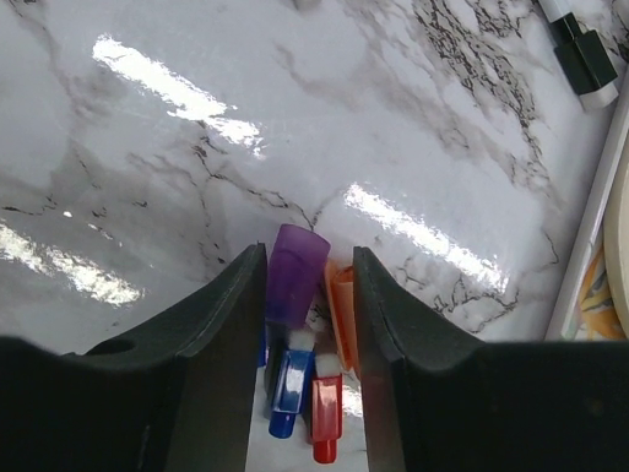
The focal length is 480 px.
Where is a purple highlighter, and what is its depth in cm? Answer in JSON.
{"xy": [298, 258], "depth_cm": 16.2}
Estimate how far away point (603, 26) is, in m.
0.208
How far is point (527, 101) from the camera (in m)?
0.200
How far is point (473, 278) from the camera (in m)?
0.198
